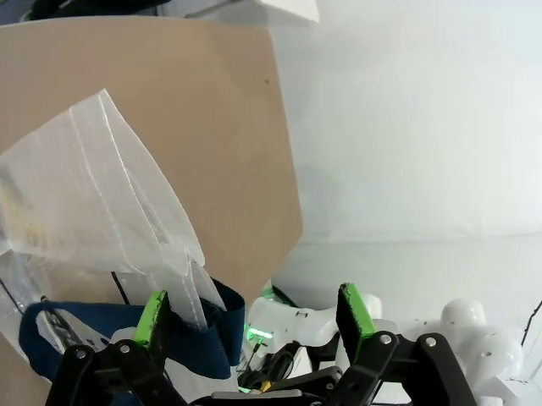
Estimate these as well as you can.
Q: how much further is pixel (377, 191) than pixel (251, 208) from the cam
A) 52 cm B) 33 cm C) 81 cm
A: A
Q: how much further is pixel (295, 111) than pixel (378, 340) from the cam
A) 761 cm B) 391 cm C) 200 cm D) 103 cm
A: D
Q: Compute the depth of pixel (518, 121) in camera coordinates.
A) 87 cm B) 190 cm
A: A
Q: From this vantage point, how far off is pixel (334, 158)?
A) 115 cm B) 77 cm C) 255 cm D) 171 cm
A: A
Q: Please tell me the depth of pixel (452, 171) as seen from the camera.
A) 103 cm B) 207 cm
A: A
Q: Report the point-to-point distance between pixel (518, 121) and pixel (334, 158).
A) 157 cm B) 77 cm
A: B
